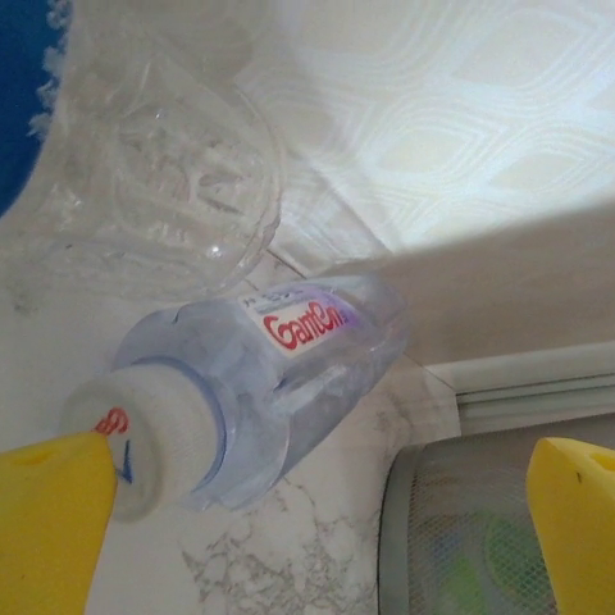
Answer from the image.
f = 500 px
**Panning which way, left or right, would bring the bin at (459,538) through the centre of the view before it exits?**
Right

**Suppose you trimmed away the left half of the picture. Would most of the bin at (459,538) remain?**
Yes

